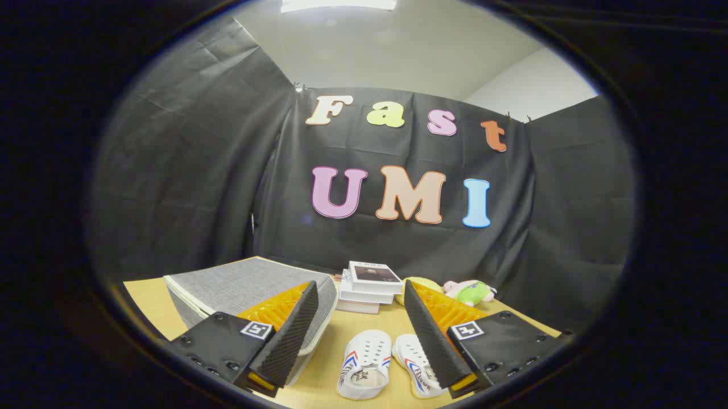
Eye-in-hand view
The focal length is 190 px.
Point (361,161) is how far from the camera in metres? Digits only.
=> 1.021
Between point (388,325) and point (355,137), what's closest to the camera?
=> point (388,325)
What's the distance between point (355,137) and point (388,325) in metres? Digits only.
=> 1.078
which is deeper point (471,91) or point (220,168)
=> point (471,91)
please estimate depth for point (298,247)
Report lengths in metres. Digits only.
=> 0.983
